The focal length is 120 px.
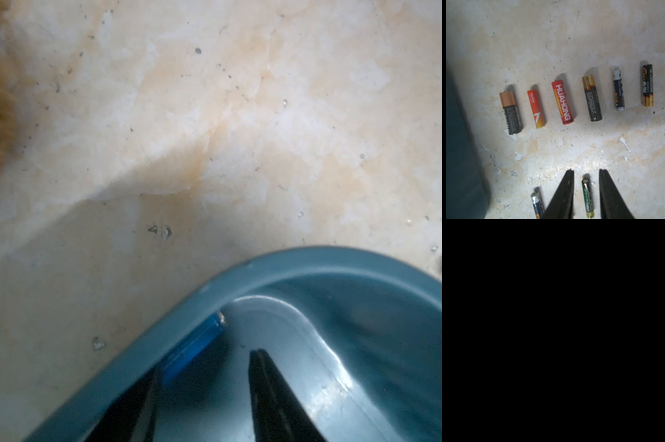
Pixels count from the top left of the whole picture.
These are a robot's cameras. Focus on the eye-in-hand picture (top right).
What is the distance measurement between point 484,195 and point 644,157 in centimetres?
21.4

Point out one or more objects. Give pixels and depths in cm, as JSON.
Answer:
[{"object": "green-and-black battery", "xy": [587, 197], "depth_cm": 14.6}]

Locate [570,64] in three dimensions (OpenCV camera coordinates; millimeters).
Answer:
(19, -50, 145)

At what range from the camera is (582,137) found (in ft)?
0.488

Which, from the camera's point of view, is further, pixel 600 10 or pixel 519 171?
pixel 519 171

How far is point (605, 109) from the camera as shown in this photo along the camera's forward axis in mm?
138

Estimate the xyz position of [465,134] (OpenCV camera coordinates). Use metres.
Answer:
(-0.114, 0.030, 0.190)

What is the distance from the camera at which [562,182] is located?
0.257 feet

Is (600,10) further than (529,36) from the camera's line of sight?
No

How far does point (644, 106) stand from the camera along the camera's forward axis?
12.5 cm

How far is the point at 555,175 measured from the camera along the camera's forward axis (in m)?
0.163

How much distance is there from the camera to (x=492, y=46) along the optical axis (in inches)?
6.69

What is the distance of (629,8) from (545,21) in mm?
96

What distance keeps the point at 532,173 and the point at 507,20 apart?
0.593ft

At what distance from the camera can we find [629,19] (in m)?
0.122

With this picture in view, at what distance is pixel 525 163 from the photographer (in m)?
0.173

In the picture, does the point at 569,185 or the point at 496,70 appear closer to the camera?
the point at 569,185

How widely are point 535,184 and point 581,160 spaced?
0.069 m
